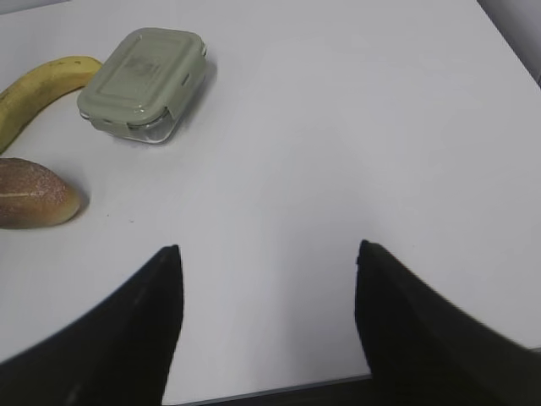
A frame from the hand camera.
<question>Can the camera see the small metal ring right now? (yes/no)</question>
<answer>No</answer>
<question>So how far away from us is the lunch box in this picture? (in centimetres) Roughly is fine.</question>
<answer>~43 cm</answer>
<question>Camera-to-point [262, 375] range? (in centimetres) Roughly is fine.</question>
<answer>~31 cm</answer>
